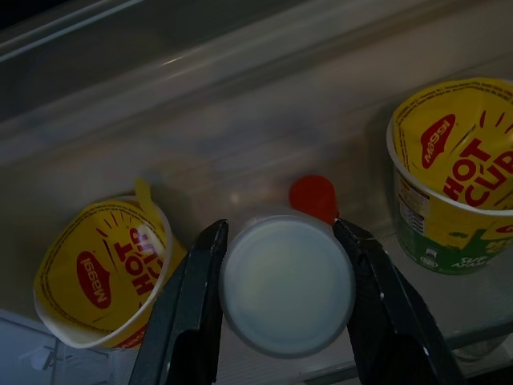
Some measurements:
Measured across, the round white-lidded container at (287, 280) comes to 0.034 m.
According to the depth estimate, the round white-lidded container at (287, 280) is 0.082 m from the camera.
